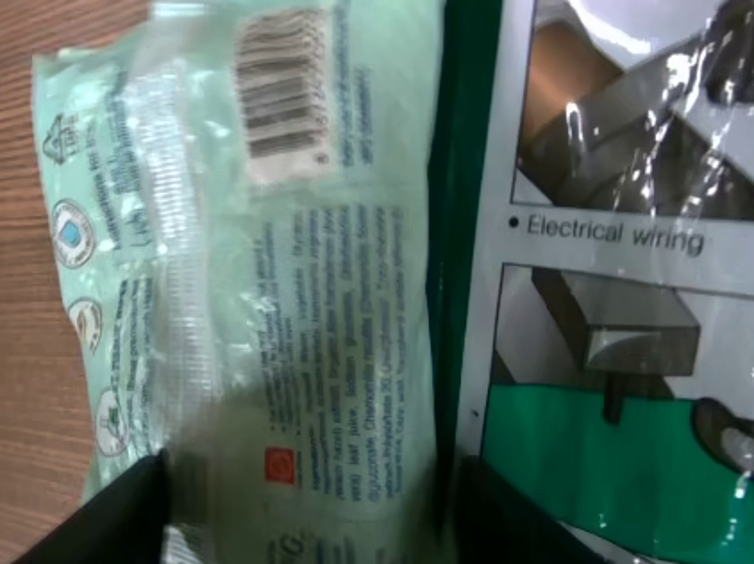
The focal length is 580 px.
How far off is the packet at (672, 400) from the fingertips in each gripper direction, in cm? Round it. Reply in plain English.
Travel 5 cm to the right, 2 cm up and 1 cm back.
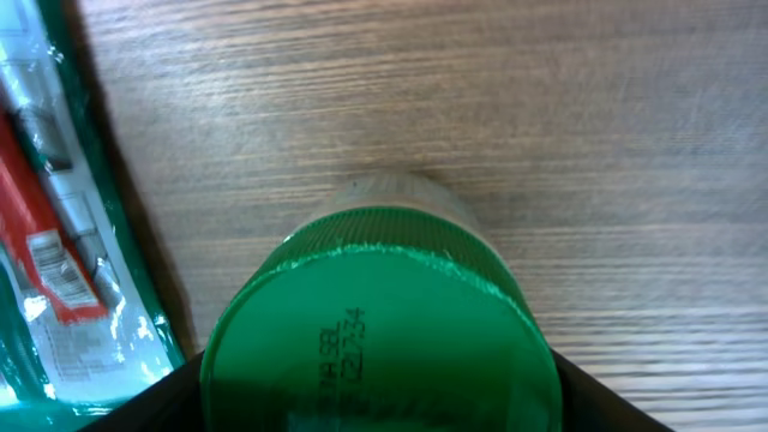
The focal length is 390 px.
How far off is the long red snack packet at (33, 235) from the fingertips in each gripper direction, in cm? Round it. Reply in plain English.
Travel 13 cm to the left, 0 cm up and 6 cm forward.
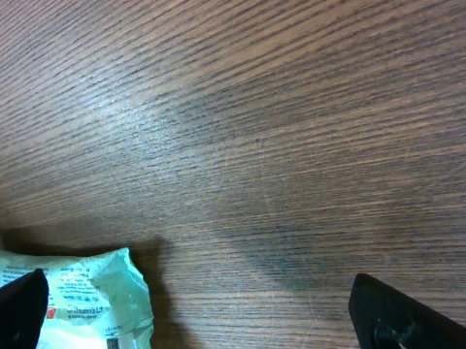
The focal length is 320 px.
How far off is the pale green packet at (99, 311) from the fingertips in each gripper direction, in cm? Round it. Reply in plain English.
Travel 4 cm to the left, 4 cm down and 3 cm forward.
